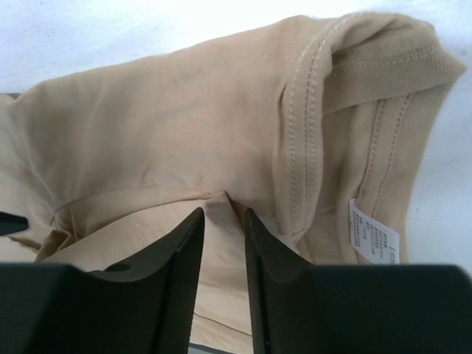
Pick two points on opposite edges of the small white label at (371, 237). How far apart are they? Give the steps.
Physical size ≈ 2.9 cm
Edges: (349, 220), (399, 259)
Size in pixels = √((399 − 349)² + (259 − 220)²) = 63 px
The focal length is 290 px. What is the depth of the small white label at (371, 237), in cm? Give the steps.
Distance from the camera = focal length × physical size ÷ size in pixels = 290 × 2.9 ÷ 63 = 13.3 cm
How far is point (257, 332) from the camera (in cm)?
8.4
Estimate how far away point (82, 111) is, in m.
0.171
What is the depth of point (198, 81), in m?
0.137
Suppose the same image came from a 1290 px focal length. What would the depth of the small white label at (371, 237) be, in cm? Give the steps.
Distance from the camera = focal length × physical size ÷ size in pixels = 1290 × 2.9 ÷ 63 = 59.4 cm
